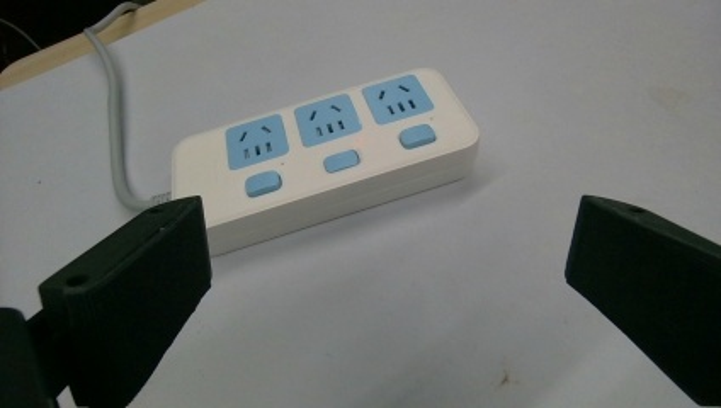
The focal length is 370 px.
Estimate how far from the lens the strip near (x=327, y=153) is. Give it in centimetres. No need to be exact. Somewhere near 20 centimetres.
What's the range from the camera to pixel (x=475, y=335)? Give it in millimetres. Somewhere near 165 millimetres.
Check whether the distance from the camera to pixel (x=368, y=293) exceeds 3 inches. yes
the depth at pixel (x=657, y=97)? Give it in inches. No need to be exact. About 9 inches.
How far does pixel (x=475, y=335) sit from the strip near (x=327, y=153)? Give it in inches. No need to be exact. Approximately 5 inches.
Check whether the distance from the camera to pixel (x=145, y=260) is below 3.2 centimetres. no
